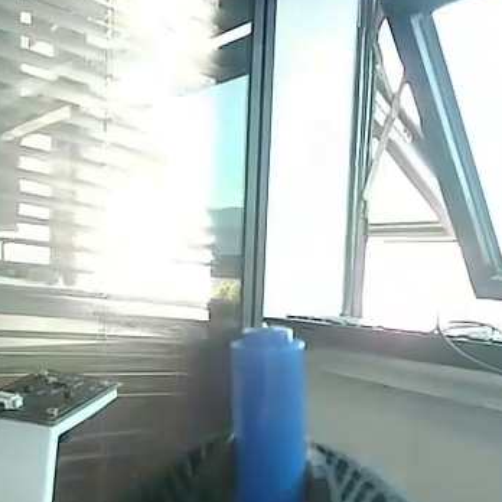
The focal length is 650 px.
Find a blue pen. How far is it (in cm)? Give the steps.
Pixel: (267, 357)
Edges: (237, 501), (303, 500)
Size in the image = sqrt((303 - 237)^2 + (501 - 500)^2) = 66 px
True size ≈ 1.2 cm
Distance = focal length * true size / size in the image = 650 * 1.2 / 66 = 11.8 cm
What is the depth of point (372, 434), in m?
0.636
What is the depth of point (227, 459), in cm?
12.0
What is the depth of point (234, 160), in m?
0.741
